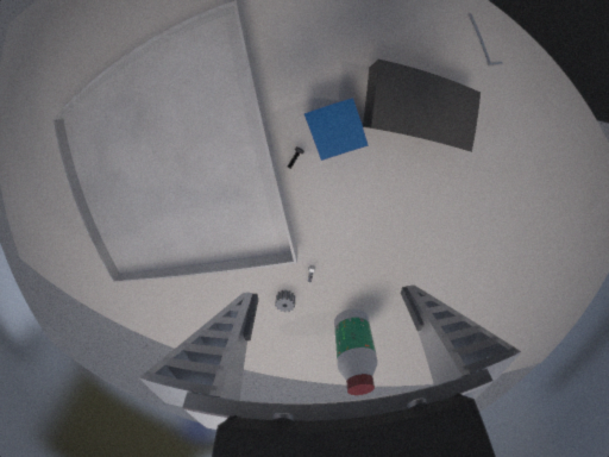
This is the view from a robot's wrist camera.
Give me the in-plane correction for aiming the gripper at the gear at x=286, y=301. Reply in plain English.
The horizontal and vertical correction to target the gear at x=286, y=301 is 3.3cm left and 12.7cm down.
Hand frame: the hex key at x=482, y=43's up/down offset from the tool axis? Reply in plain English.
To bring the jaws onto the hex key at x=482, y=43 vertically in the wrist view, the gripper should travel 17.9cm up.
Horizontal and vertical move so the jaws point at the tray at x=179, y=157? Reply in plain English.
Aiming the tool tip at the tray at x=179, y=157 without moving forward requires 13.9cm left and 4.0cm up.
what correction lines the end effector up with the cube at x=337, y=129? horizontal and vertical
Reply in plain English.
Getting the TCP in line with the cube at x=337, y=129 takes 1.3cm right and 6.3cm up.
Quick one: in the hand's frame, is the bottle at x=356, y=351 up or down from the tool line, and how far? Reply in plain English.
For the arm to point straight at the bottle at x=356, y=351, its up/down shift in the gripper's own frame is 15.4cm down.
